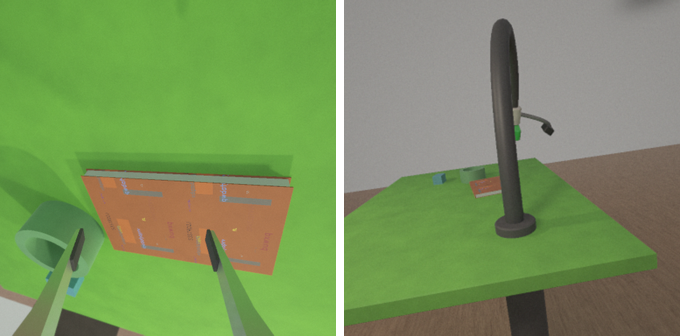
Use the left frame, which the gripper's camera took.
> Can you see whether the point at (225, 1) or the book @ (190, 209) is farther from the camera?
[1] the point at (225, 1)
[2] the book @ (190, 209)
2
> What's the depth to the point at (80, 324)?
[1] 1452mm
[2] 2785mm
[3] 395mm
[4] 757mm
1
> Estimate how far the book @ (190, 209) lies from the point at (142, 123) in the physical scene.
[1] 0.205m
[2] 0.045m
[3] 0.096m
3
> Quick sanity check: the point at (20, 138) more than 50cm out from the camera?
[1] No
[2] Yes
1
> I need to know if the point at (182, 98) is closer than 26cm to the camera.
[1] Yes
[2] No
1
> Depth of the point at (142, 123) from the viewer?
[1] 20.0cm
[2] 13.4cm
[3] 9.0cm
1
